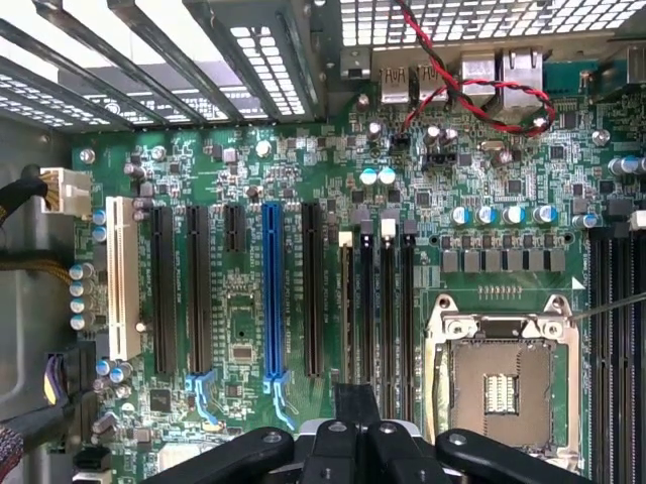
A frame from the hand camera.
How far is the motherboard located at (243, 344) from where the picture was taken (cm)?
Answer: 21.7
Estimate the true distance between point (51, 128) and the motherboard located at (243, 344). In cm, please.
Answer: 15.6
Determine whether point (574, 173) is located at a distance greater than 50 centimeters from the camera. Reply YES or NO.
Answer: NO
